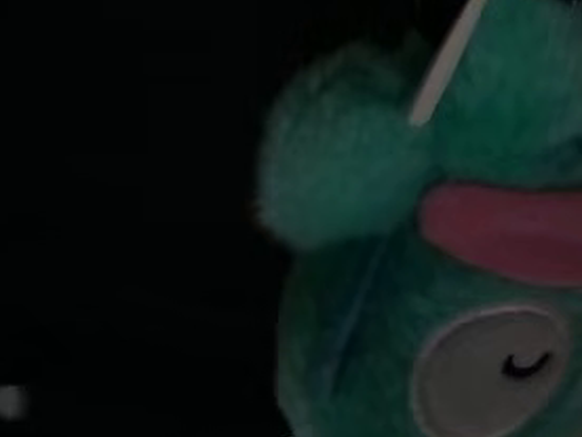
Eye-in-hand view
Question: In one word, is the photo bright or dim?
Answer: Dim

Question: Does the gap between the lens and the point at (557, 391) exceed 7 centimeters? (yes/no)
Answer: Yes.

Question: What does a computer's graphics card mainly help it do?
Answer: Draw images on the screen

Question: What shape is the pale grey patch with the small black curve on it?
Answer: Roughly round or oval

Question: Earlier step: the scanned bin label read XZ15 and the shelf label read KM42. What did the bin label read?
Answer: XZ15

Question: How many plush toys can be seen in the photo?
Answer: There is one plush toy.

Question: How far off is the teal plush keychain at pixel (464, 271) from whoever took this picture? Round it.
Answer: 10 centimeters.

Question: The point at (469, 381) and the point at (351, 74): which one is nearer to the camera?
Answer: The point at (351, 74).

